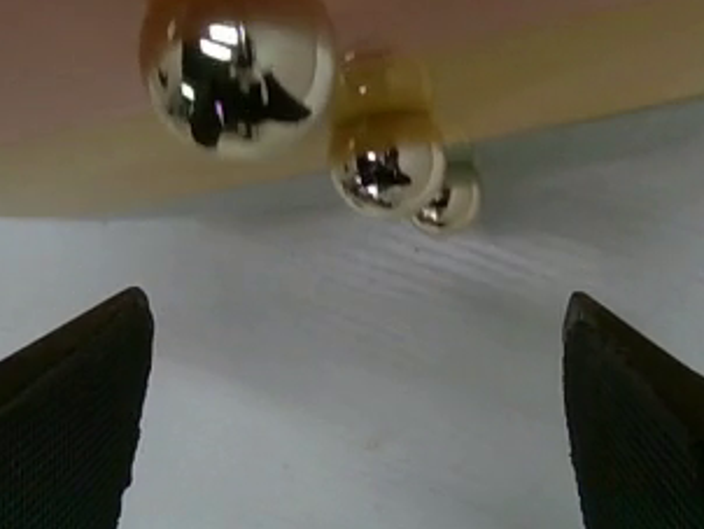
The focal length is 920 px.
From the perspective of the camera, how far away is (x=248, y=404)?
326 mm

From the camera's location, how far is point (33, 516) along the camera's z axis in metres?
0.10

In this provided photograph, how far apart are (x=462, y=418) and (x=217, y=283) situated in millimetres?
98

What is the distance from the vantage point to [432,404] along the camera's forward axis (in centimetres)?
30.9

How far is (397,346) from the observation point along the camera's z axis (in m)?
0.31

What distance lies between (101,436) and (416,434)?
0.20m

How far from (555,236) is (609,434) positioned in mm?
188

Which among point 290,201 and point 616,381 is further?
point 290,201

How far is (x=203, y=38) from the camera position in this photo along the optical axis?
0.10 meters

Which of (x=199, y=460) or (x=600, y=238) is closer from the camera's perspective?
(x=600, y=238)

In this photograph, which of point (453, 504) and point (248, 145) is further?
point (453, 504)

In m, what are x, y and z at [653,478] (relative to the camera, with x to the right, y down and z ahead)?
(0.032, 0.023, 0.096)

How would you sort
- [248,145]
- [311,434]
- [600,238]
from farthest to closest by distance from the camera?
[311,434] > [600,238] > [248,145]

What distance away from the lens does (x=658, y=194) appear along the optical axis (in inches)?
11.41

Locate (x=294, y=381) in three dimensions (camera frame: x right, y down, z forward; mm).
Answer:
(-20, 40, 322)

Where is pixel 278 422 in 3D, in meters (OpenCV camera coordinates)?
(-0.025, 0.055, 0.323)

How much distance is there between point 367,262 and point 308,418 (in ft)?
0.19

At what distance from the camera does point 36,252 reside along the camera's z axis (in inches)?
13.75

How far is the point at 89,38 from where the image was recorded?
0.353 ft

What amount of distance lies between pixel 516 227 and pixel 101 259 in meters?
0.15

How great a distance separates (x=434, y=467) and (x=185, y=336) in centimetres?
10.0

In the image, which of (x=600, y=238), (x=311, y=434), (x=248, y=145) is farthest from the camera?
(x=311, y=434)

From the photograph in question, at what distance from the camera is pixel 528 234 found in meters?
0.30
